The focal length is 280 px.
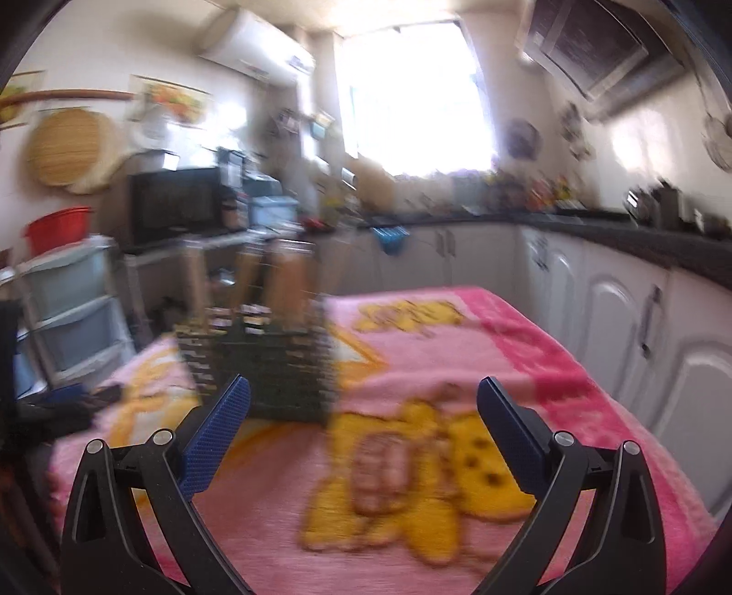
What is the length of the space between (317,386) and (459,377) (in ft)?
0.540

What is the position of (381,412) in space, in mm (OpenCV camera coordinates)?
(19, 117, 279)

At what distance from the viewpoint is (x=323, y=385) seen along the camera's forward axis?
0.837 feet

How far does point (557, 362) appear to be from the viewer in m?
0.295

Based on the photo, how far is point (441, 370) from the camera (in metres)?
0.338

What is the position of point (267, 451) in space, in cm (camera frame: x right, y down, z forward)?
(-9.1, 14.4, 23.0)

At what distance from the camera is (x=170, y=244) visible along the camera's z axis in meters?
0.791

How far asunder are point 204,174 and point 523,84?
7.427ft

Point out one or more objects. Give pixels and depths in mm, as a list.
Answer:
- microwave (176,203): 777 mm

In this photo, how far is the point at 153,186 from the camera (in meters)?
0.691

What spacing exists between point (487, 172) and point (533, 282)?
3.264 feet

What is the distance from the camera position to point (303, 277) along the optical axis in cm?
20.7

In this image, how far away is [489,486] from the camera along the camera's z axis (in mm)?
165

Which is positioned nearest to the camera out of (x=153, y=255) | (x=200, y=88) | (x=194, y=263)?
(x=194, y=263)

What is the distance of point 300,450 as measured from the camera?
233 millimetres

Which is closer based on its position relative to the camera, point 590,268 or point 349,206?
point 590,268

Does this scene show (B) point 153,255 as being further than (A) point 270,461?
Yes

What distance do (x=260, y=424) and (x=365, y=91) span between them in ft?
8.392
